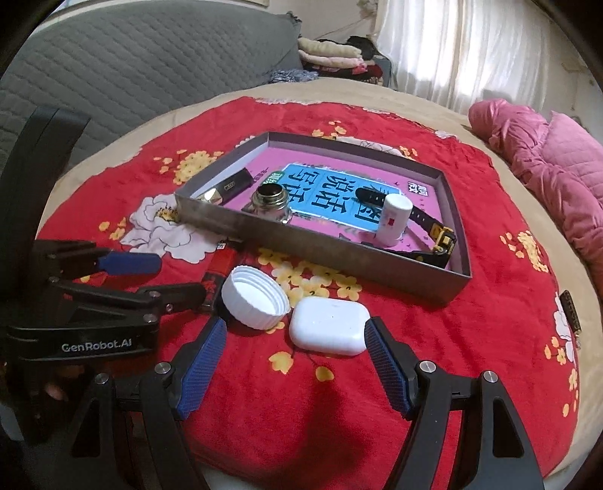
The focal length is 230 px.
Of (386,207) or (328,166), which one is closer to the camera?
(386,207)

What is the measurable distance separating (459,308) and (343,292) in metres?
0.114

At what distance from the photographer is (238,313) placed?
0.149 metres

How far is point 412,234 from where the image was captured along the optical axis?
232mm

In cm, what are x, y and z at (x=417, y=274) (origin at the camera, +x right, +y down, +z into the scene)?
(9.7, 1.3, 17.1)

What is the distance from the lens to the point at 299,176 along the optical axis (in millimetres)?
304

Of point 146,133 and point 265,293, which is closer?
point 265,293

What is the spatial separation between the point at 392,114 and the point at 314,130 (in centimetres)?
37.0

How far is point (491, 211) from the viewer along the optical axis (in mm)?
294

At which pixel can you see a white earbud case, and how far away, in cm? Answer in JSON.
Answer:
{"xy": [330, 325], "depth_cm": 15.7}

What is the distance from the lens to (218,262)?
20.4 cm

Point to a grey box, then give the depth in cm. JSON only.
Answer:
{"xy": [320, 249], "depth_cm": 19.4}

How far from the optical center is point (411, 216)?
9.10 inches

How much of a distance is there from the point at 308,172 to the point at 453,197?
20.1 centimetres

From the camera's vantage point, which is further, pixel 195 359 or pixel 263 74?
pixel 263 74

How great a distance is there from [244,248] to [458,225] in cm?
22.9

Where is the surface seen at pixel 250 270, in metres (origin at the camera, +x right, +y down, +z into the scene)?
(-0.035, 0.009, 0.173)

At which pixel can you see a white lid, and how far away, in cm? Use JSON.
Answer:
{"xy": [254, 296], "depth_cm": 15.6}

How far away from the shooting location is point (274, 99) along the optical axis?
65.4 centimetres

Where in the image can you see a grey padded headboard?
(132, 63)

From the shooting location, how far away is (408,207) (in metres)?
0.187
